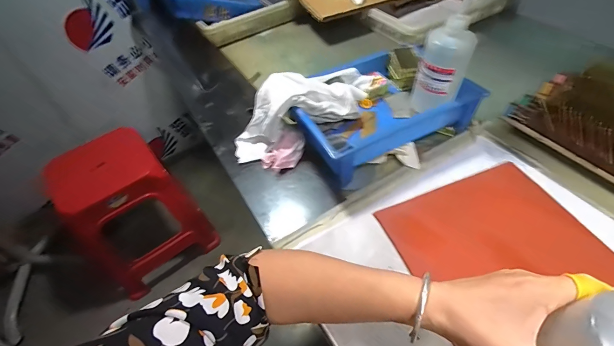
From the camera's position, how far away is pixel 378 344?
1.174 ft

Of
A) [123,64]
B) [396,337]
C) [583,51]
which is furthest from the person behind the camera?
[123,64]

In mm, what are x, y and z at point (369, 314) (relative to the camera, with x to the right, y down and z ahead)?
(53, 121, 263)

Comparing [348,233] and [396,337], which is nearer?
[396,337]

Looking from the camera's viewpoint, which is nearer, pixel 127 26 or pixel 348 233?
pixel 348 233

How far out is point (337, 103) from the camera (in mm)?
555

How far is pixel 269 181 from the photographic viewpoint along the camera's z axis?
54.9 centimetres

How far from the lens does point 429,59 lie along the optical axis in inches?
19.74

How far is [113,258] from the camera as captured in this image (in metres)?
1.517

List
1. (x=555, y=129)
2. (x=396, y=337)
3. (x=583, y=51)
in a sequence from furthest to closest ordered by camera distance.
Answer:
(x=583, y=51) → (x=555, y=129) → (x=396, y=337)

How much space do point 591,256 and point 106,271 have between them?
1824 millimetres

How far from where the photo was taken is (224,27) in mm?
821

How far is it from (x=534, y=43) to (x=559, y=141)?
1.623 ft

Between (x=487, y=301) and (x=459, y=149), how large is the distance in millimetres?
383

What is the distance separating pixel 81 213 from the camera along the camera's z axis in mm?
929

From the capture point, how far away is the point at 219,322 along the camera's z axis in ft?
0.814

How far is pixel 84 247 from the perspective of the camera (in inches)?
55.57

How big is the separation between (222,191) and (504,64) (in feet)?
5.096

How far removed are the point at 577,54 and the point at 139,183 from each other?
130.4 cm

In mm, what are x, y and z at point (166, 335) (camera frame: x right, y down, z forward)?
(-99, 114, 218)

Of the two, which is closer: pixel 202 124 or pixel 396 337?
pixel 396 337

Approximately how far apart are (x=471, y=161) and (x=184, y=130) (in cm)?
146.3

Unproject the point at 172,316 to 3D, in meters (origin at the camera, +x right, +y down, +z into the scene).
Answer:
(-0.101, 0.107, 0.230)
